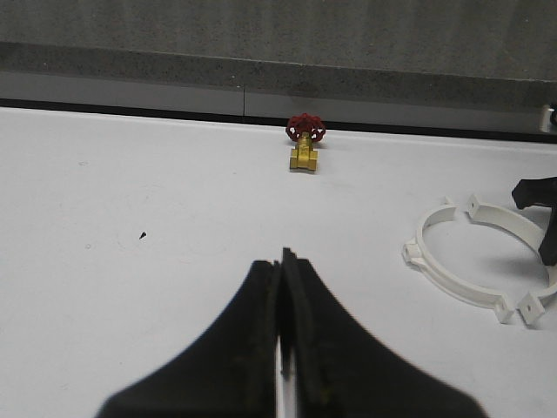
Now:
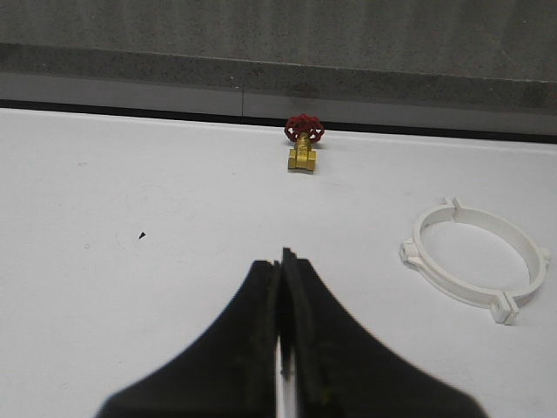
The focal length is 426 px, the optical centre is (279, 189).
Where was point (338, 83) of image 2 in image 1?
[340, 82]
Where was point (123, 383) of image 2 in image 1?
[123, 384]
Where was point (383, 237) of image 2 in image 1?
[385, 237]
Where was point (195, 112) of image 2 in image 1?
[196, 112]
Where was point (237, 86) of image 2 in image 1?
[238, 85]
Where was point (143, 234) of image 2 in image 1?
[144, 234]
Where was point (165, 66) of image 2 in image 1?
[166, 65]
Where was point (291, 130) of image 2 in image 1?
[292, 129]
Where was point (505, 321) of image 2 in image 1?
[509, 322]
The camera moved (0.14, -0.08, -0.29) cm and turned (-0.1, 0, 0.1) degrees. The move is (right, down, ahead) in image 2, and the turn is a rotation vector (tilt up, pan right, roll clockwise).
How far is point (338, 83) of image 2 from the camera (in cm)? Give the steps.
Match in image 1: (340, 82)
Lens distortion: small
Corrected for the turn = (340, 82) rotated by (0.1, 0, -0.1) degrees = (340, 81)
Disparity in x = 340 - 338 = 2 px, too small to triangulate
Estimated depth ≈ 57.1 cm
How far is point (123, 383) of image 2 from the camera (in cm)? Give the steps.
Match in image 1: (123, 384)
Lens distortion: small
Corrected for the turn = (123, 384) rotated by (0.1, 0, -0.1) degrees = (123, 383)
Disparity in x = 123 - 123 = 0 px, too small to triangulate
Estimated depth ≈ 32.6 cm
